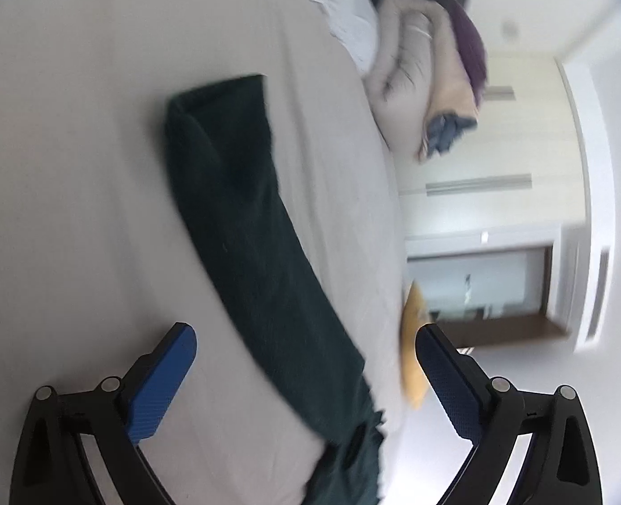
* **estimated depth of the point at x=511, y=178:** 183.8cm
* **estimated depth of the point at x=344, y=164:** 44.0cm
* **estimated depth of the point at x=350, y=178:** 47.0cm
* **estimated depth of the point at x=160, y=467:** 8.7cm
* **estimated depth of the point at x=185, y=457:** 10.1cm
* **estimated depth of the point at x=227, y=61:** 16.4cm
